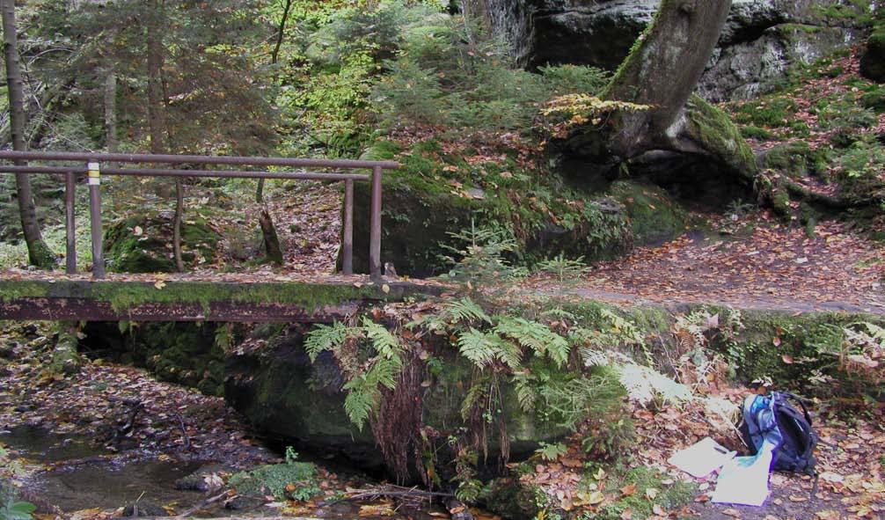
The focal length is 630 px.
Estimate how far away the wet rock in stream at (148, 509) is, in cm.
537.1
